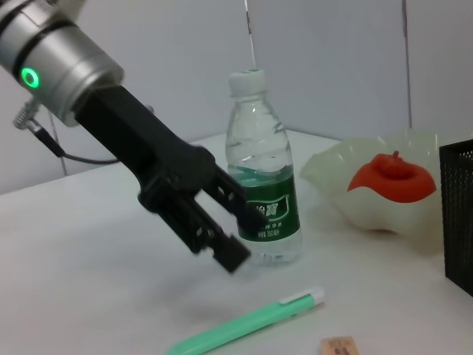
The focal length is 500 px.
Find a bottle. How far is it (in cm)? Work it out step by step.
Pixel: (262, 181)
Edges: (248, 71), (273, 264)
Apparent size = √((273 − 248)² + (264 − 71)²) = 195 px
Real size ≈ 17.5 cm
Depth = focal length × real size ÷ apparent size = 500 × 17.5 ÷ 195 = 44.9 cm
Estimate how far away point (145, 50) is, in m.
0.890
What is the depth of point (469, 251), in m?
0.367
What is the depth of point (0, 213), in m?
0.731
